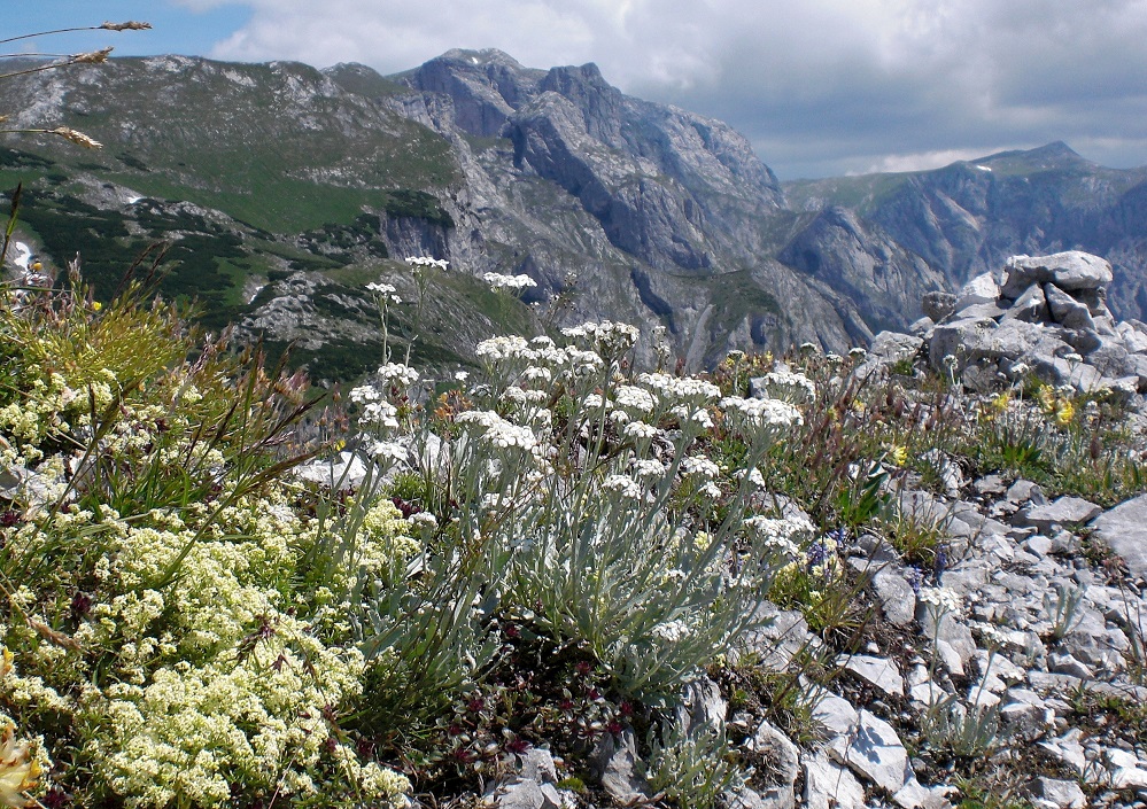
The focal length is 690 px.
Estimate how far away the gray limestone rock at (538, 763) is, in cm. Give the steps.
Edge pixels: (519, 769), (556, 769)
Physical span ≈ 20.7 cm
Apparent span = 556 - 519 = 37 px
Depth = focal length · physical span / apparent span = 690 · 20.7 / 37 = 386.0 cm
